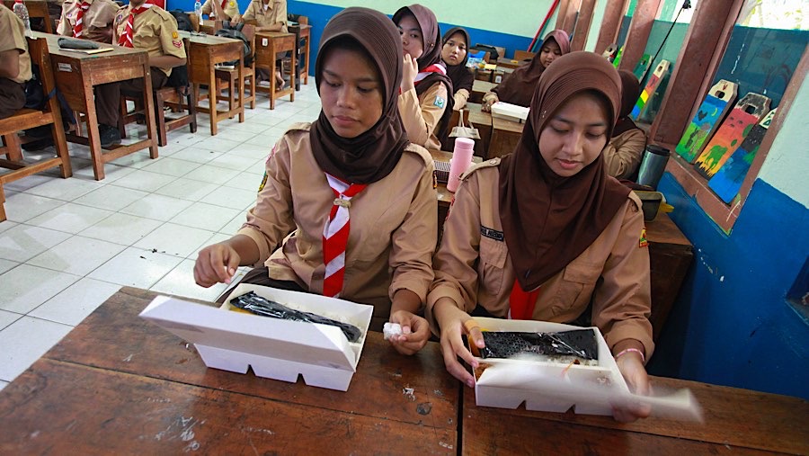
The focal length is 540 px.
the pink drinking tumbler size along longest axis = 18 cm
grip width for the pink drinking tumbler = 7 cm
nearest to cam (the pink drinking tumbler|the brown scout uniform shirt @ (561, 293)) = the brown scout uniform shirt
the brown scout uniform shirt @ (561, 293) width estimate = 51 cm
